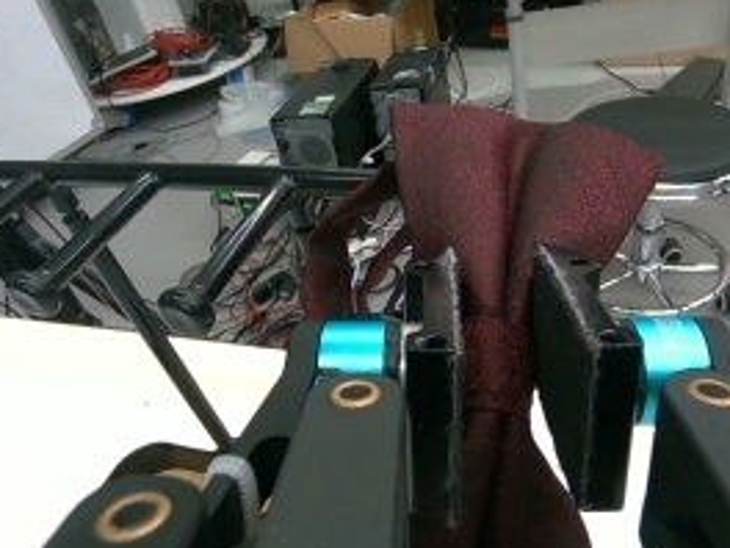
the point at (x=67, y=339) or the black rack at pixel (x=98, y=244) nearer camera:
the black rack at pixel (x=98, y=244)
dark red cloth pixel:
(x=512, y=195)
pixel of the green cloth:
can't see any green cloth
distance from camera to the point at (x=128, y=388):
0.401 meters
